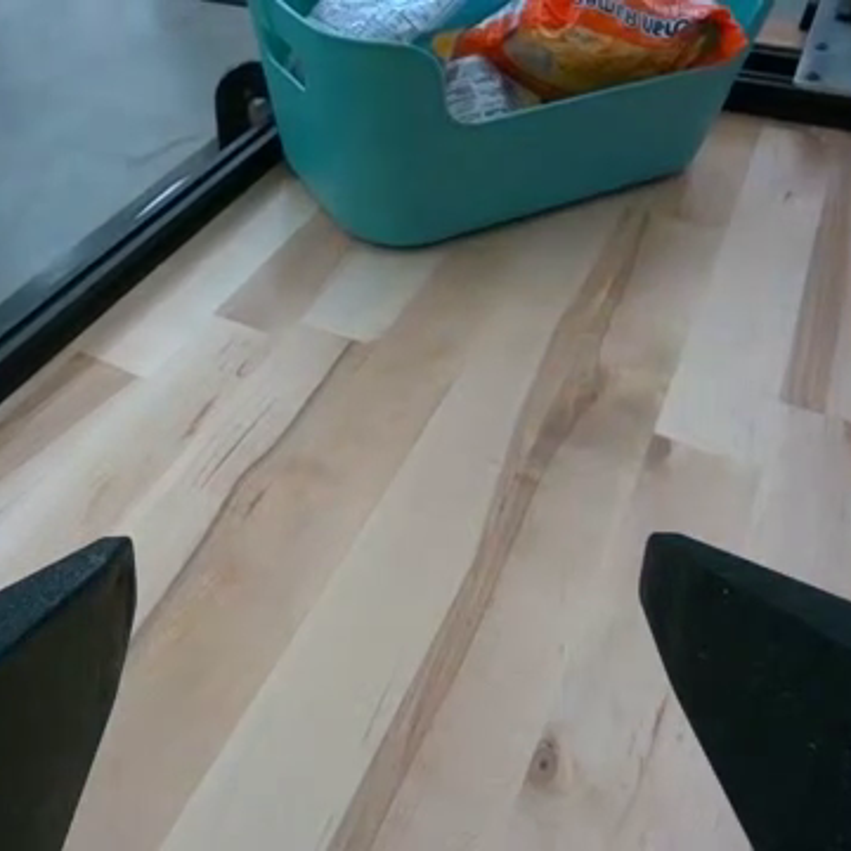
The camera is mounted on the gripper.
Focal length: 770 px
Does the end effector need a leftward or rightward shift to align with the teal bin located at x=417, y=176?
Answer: right
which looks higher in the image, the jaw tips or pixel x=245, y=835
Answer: the jaw tips
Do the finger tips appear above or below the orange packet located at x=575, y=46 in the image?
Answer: below
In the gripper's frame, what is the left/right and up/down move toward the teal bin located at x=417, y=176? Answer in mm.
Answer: right by 37 mm, up by 46 mm
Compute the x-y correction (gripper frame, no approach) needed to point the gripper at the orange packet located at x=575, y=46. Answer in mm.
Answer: right by 115 mm, up by 107 mm
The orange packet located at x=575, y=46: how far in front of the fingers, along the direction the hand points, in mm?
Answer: 325 mm
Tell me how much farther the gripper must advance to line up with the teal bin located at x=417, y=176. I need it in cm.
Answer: 30.6 cm
